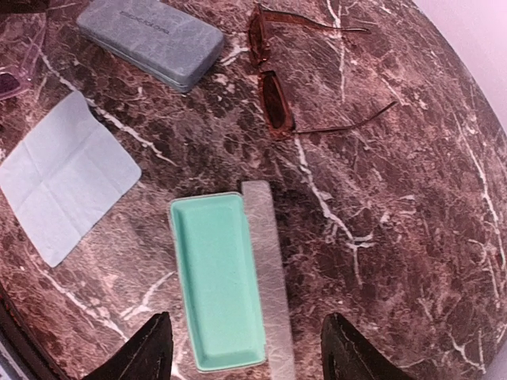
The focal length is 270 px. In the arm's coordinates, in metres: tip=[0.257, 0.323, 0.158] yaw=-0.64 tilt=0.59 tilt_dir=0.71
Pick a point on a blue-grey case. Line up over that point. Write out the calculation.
Blue-grey case: at (169, 43)
Going straight down, the gripper lands at: (224, 269)
Gap right in the picture ≈ -0.055 m
Gap up in the picture ≈ 0.203 m
Picture right, in the arm's axes = (cos(yaw), sin(yaw)) = (cos(-0.64), sin(-0.64)) = (0.802, -0.597)
Picture up, in the arm's axes = (-sin(yaw), cos(yaw)) = (0.597, 0.802)
Move = gap right × picture right + gap up × picture up = -0.055 × (0.802, -0.597) + 0.203 × (0.597, 0.802) = (0.077, 0.196) m
New position = tip + move = (0.257, 0.323) + (0.077, 0.196) = (0.334, 0.519) m
Distance to move = √(0.077² + 0.196²) = 0.211 m
Already lined up (within 0.02 m)? 0.211 ≥ 0.02, so no
